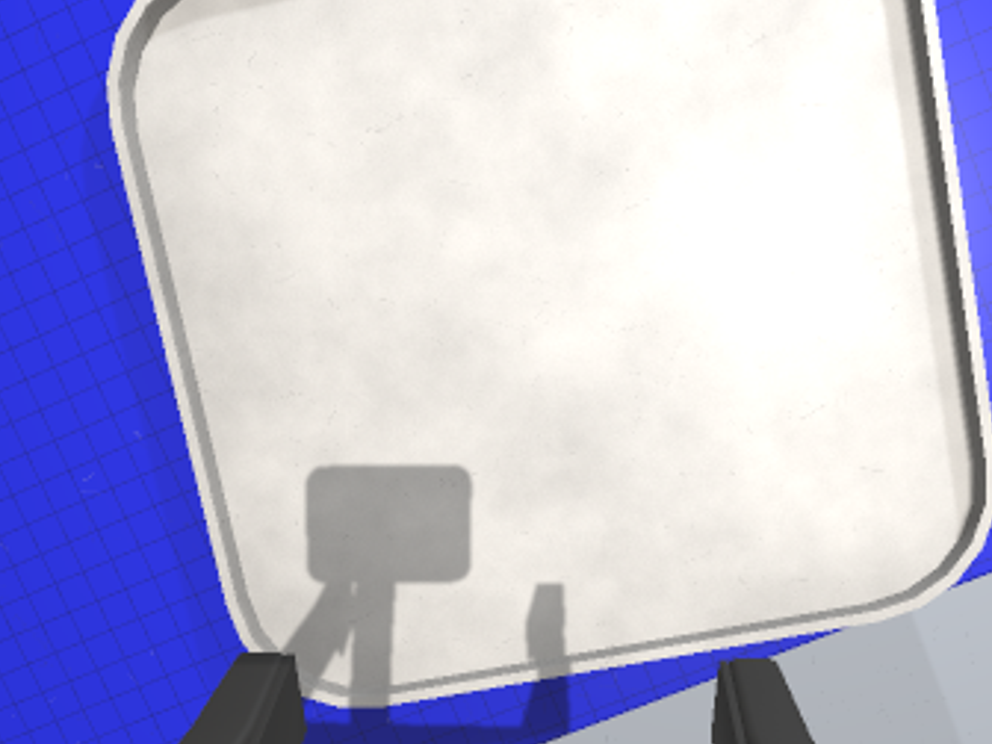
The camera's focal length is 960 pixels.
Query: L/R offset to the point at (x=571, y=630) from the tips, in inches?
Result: right by 0.4 inches
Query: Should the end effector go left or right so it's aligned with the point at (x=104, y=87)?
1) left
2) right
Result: 1
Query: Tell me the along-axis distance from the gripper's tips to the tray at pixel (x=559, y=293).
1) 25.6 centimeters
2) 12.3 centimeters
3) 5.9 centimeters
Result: 1
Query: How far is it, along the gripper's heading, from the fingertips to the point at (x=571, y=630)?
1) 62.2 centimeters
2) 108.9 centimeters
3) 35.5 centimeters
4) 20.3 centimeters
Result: 4
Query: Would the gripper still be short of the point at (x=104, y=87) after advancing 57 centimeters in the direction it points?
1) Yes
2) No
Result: 2
